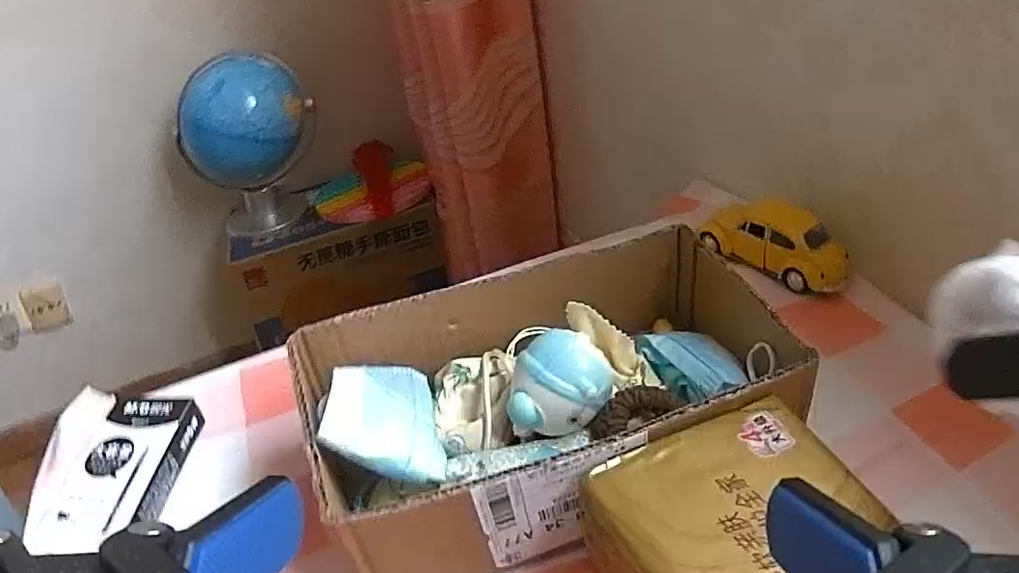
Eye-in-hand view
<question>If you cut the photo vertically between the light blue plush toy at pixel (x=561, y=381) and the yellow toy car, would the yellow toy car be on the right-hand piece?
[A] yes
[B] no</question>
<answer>[A]</answer>
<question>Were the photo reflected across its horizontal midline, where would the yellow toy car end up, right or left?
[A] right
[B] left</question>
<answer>[A]</answer>
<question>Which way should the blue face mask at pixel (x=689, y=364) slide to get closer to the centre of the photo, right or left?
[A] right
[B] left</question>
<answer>[B]</answer>
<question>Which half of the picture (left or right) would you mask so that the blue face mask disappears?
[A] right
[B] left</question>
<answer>[A]</answer>
